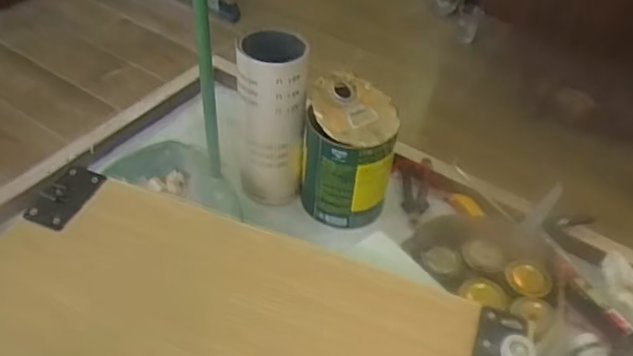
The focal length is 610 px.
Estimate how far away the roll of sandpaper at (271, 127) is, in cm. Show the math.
Edges: (271, 29), (271, 205)
True span ≈ 30.8 cm
Span in the image = 205 − 29 = 176 px
Depth = focal length × true span ÷ span in the image = 610 × 30.8 ÷ 176 = 106.8 cm
